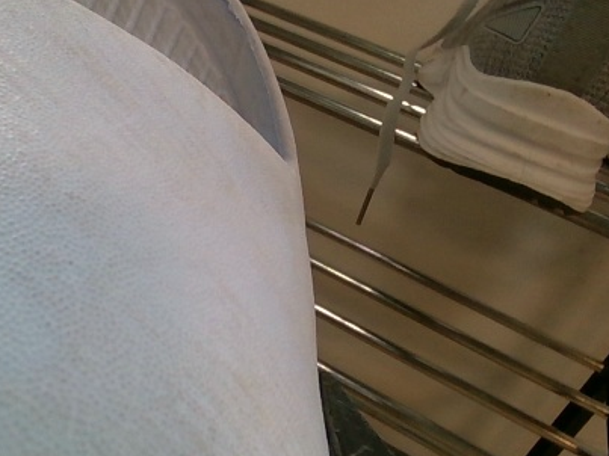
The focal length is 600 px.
range to pixel (132,64):
7.2 cm
sensor-to-pixel (587,50) distance:
25.2 cm
foreground pick, pixel (67,26) vs pixel (250,50):
pixel (67,26)
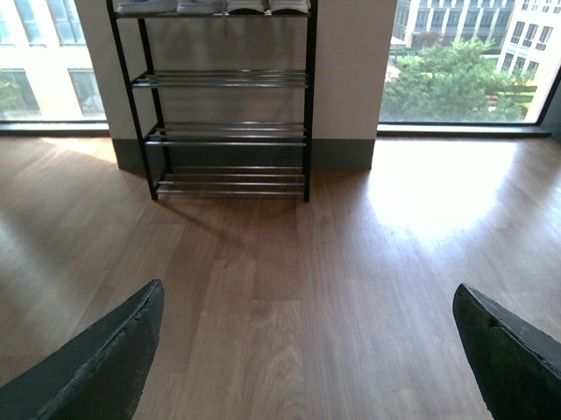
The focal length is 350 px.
range to pixel (161,200):
114.9 cm
sensor-to-pixel (449,106) distance:
150.6 cm
foreground pick, pixel (507,241) vs pixel (60,376):
pixel (60,376)
